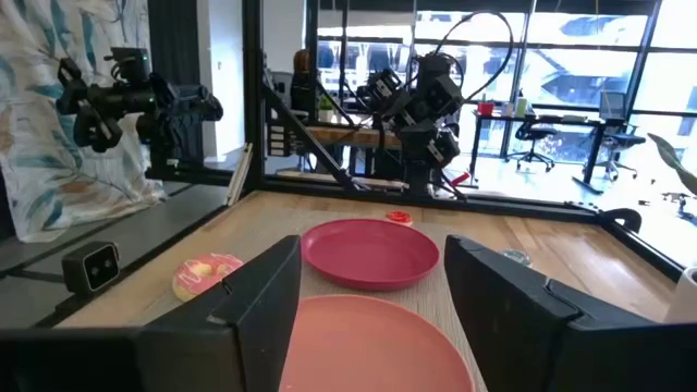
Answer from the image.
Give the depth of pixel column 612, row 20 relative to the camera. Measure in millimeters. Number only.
3945
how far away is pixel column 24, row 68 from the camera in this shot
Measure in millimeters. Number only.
1938
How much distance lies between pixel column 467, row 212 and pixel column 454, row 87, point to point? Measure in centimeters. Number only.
27.1
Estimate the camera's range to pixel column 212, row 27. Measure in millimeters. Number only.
3466
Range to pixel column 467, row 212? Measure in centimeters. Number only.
72.3
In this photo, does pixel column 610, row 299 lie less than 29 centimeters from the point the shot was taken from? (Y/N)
N
